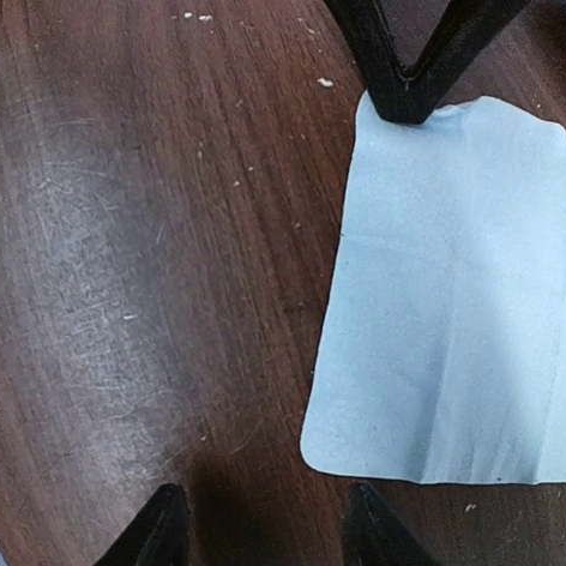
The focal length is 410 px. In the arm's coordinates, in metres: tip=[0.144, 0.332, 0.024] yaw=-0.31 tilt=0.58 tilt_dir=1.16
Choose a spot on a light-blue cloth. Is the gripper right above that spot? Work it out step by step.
Light-blue cloth: pixel (470, 368)
Going straight down, the gripper lands at: (262, 484)
Gap right in the picture ≈ 0.066 m
Gap up in the picture ≈ 0.031 m
Picture right, in the arm's axes = (cos(yaw), sin(yaw)) = (cos(-0.31), sin(-0.31)) = (0.952, -0.305)
Picture up, in the arm's axes = (-sin(yaw), cos(yaw)) = (0.305, 0.952)
Move = gap right × picture right + gap up × picture up = 0.066 × (0.952, -0.305) + 0.031 × (0.305, 0.952) = (0.072, 0.009) m
New position = tip + move = (0.144, 0.332) + (0.072, 0.009) = (0.216, 0.341) m
Length of the move = √(0.072² + 0.009²) = 0.073 m
Lined up (within 0.02 m)? 0.073 ≥ 0.02, so no
